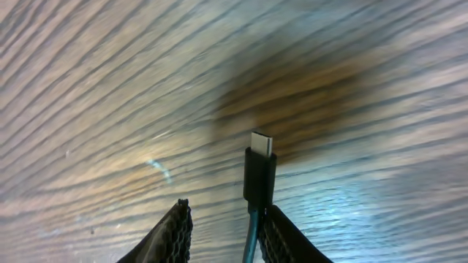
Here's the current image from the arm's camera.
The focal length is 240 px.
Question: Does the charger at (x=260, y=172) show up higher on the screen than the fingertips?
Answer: Yes.

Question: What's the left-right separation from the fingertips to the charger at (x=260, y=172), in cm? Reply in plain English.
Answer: Centering the tool tip on the charger at (x=260, y=172) calls for a sideways translation of 1.2 cm to the right.

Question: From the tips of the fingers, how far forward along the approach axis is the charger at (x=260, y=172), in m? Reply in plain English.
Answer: Projected onto the approach axis, the distance from the fingertips to the charger at (x=260, y=172) comes to 0.012 m.

